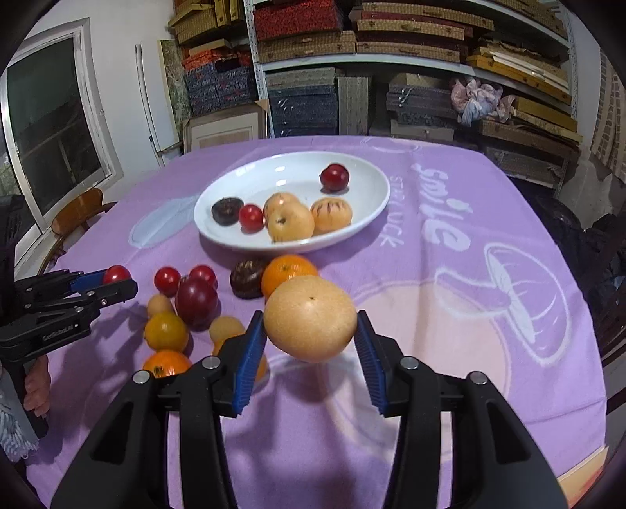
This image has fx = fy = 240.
From the lens, the spot at pixel [478, 294] is about 0.19 meters away.
Looking through the camera, the spot at pixel [297, 455] is about 0.11 meters away.
The spot at pixel [348, 361] sits 0.16 meters from the camera.
Of the two, the spot at pixel [189, 372] and the spot at pixel [376, 424], the farther is the spot at pixel [376, 424].
The spot at pixel [376, 424] and the spot at pixel [478, 294] are 0.15 meters apart.
The spot at pixel [166, 329] is at a depth of 0.16 meters.
